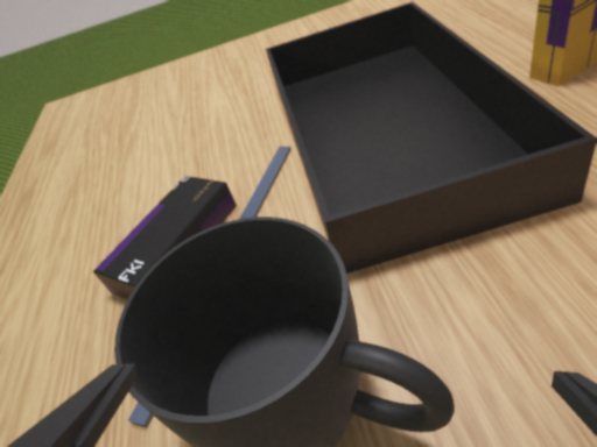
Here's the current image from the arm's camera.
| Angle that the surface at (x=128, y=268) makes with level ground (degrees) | 0 |
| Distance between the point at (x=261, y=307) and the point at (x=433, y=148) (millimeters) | 169 |
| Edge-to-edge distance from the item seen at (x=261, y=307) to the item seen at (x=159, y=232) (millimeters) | 59 |
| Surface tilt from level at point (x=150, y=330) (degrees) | 89 |
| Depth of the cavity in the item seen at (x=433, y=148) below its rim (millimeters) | 40 |
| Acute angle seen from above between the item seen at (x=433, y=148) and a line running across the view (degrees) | 79 |
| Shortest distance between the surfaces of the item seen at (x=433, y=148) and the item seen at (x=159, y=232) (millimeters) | 55 |
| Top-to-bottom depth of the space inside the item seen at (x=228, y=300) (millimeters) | 71 |
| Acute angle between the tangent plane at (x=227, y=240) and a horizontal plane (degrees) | 90 |
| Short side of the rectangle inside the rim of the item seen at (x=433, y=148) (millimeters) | 135 |
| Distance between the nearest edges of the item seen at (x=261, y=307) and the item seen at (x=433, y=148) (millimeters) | 28 |
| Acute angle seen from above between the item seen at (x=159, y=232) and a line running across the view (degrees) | 62 |
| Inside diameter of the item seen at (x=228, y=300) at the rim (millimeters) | 86 |
